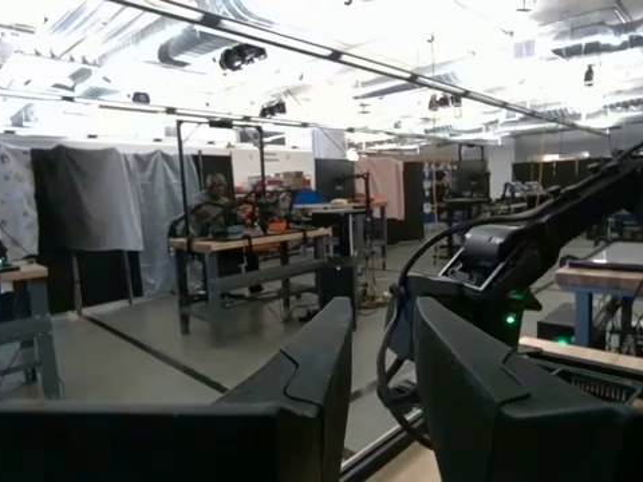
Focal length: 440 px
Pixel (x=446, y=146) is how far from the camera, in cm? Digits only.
568.0

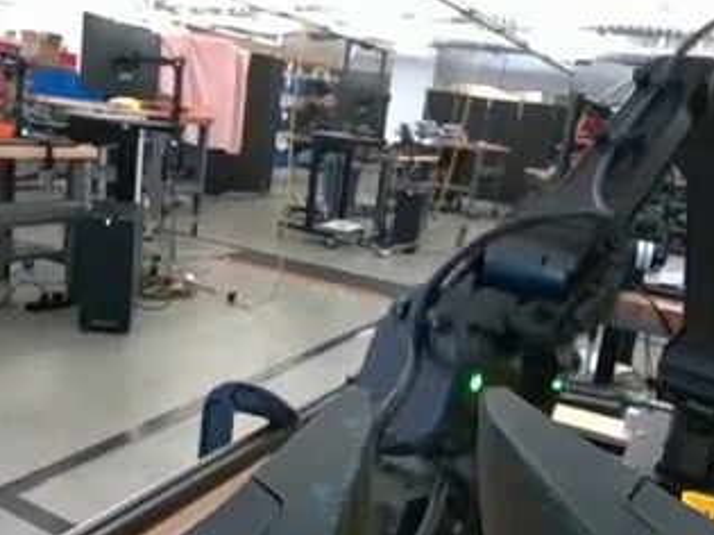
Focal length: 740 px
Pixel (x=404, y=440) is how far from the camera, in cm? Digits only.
35.2

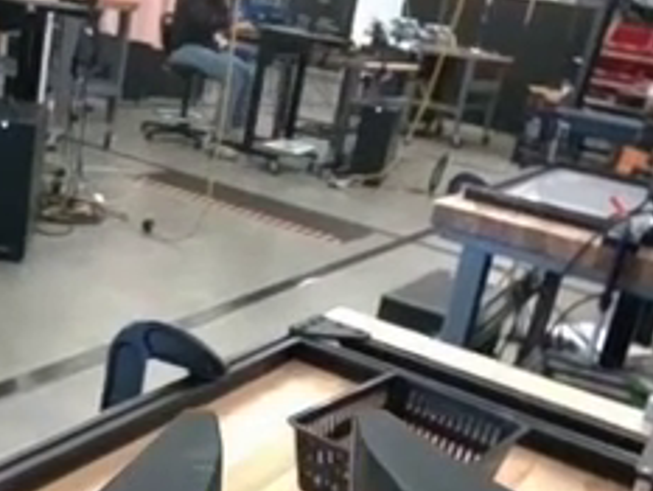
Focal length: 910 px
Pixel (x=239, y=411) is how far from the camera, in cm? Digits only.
70.6

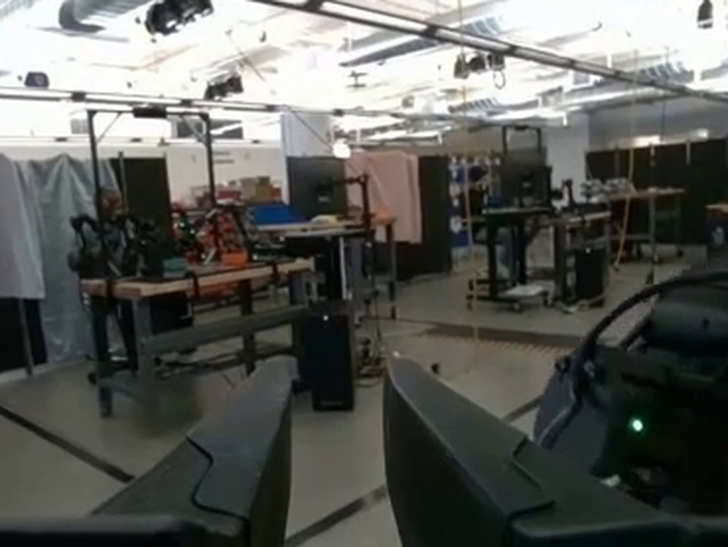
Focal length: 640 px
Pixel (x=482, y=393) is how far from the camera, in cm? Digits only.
391.6

